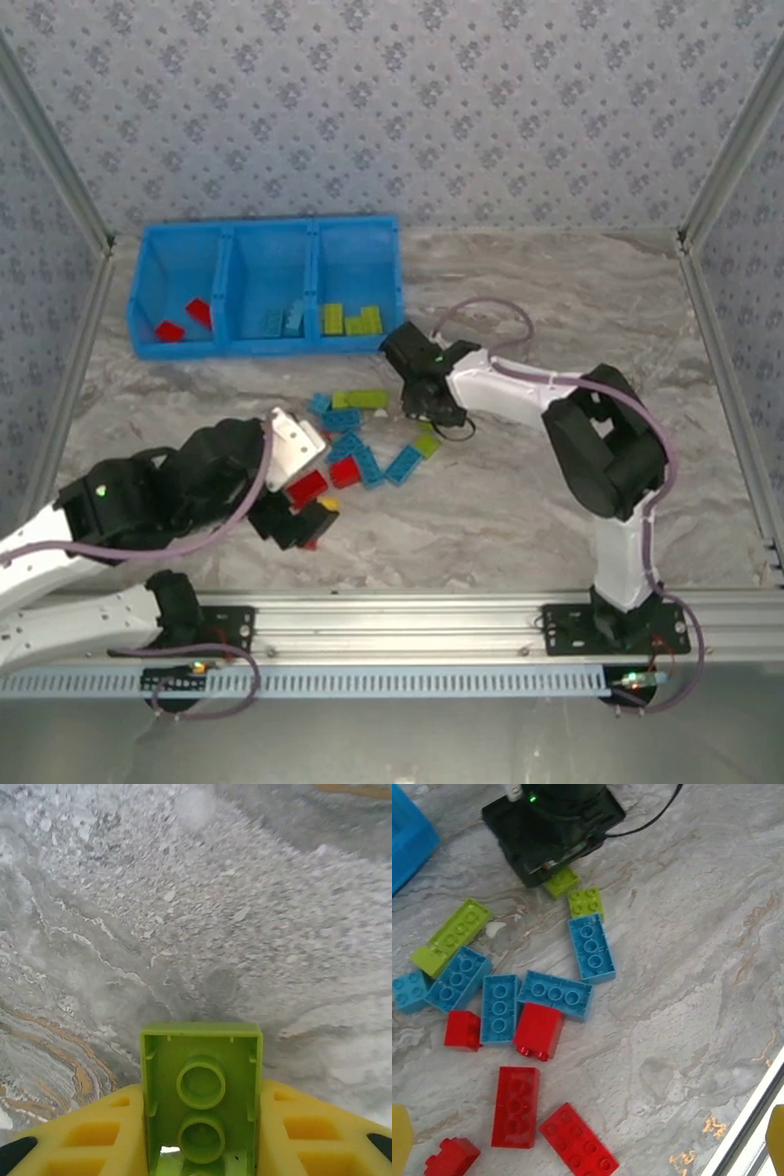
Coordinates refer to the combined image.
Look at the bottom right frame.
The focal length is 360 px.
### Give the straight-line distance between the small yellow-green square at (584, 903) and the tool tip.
29 centimeters

